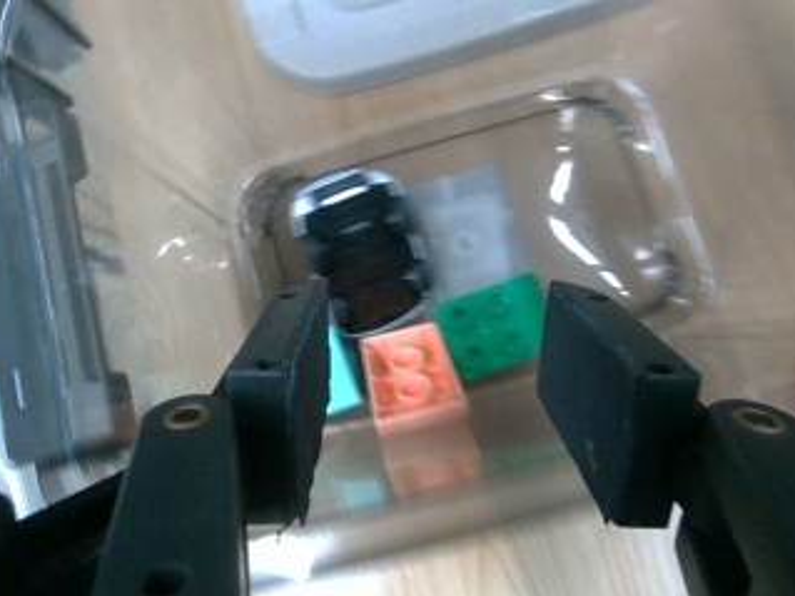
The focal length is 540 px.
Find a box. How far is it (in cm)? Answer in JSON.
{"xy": [654, 235], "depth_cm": 23.9}
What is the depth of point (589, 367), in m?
0.085
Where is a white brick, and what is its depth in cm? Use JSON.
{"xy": [467, 228], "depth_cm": 24.2}
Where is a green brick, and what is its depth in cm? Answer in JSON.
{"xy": [494, 325], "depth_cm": 21.3}
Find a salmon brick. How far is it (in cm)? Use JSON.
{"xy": [417, 377], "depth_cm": 19.4}
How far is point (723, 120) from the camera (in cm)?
24.5
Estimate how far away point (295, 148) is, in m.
0.255
